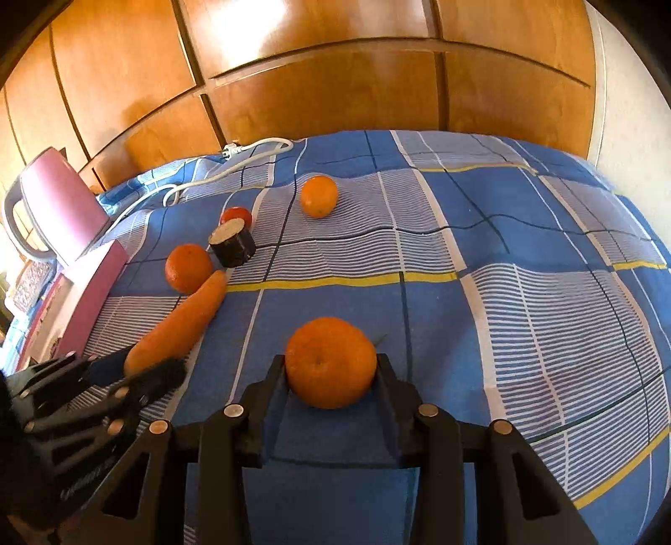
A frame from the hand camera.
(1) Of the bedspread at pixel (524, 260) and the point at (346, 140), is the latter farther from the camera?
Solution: Yes
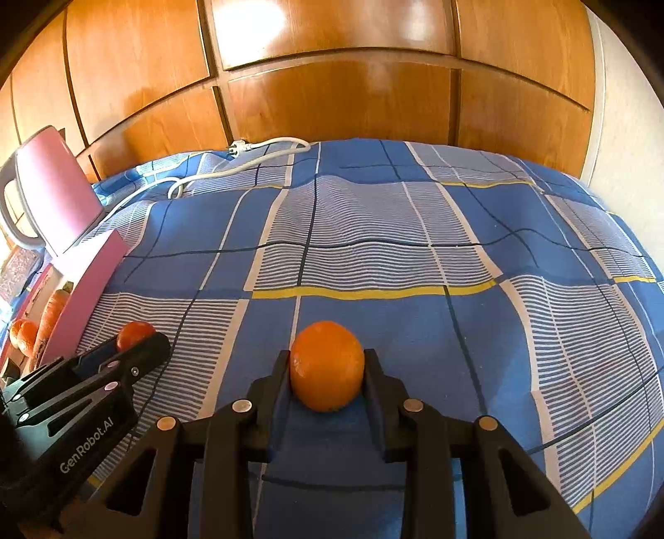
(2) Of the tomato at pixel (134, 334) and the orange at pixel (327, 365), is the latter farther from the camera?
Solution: No
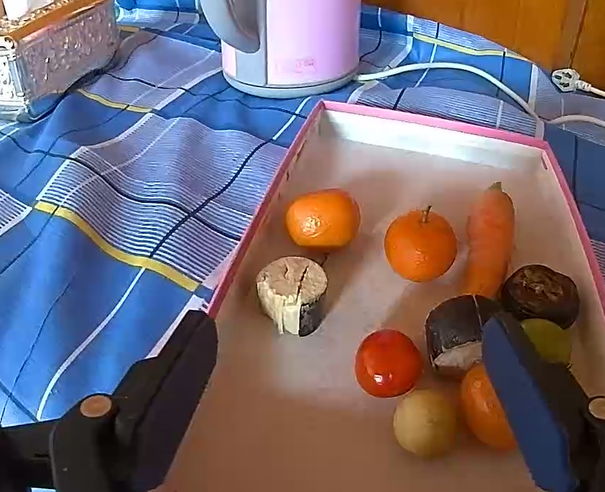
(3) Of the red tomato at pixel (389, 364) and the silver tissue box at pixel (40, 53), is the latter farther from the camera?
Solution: Yes
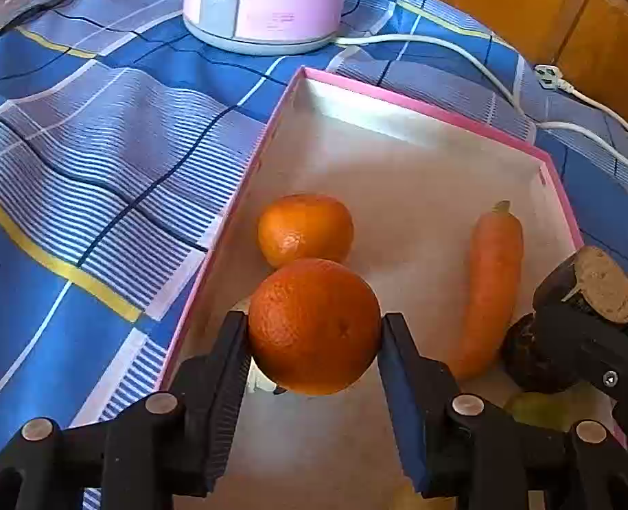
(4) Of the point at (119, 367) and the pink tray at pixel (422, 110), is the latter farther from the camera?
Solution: Yes
